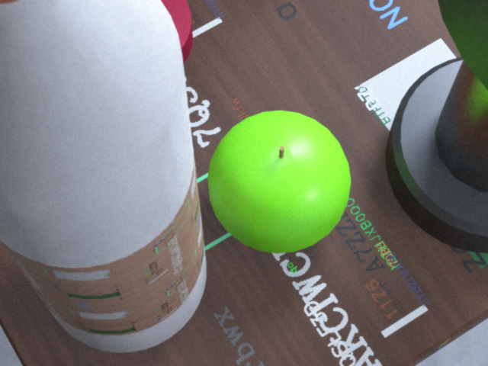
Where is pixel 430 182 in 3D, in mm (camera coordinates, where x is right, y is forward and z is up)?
(97, 520, 0)

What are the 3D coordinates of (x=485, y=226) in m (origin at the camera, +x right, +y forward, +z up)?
(0.123, 0.511, -0.022)

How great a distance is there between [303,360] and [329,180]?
3.87 inches

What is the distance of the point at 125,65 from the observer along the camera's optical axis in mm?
295

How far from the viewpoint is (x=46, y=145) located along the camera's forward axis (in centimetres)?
29.4

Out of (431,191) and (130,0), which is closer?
(130,0)

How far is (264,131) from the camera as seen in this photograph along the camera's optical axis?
496 millimetres

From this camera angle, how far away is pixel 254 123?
0.503m

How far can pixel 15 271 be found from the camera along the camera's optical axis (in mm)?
538

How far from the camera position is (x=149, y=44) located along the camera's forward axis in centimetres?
30.6

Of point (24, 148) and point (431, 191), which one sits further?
point (431, 191)

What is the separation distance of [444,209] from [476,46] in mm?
136

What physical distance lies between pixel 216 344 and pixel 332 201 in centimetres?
9.9

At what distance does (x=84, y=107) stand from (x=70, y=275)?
116mm

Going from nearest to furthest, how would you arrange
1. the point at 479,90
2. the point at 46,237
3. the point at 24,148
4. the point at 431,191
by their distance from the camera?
1. the point at 24,148
2. the point at 46,237
3. the point at 479,90
4. the point at 431,191

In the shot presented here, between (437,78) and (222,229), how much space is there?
0.143 m

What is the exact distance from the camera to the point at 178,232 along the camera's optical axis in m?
0.405

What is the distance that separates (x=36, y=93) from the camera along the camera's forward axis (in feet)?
0.924

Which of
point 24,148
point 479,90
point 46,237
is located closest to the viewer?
point 24,148

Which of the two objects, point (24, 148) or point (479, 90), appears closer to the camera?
point (24, 148)

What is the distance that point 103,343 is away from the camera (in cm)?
50.4

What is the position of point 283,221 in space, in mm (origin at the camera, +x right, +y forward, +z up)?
(19, 489, -19)

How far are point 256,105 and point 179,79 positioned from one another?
0.843 ft
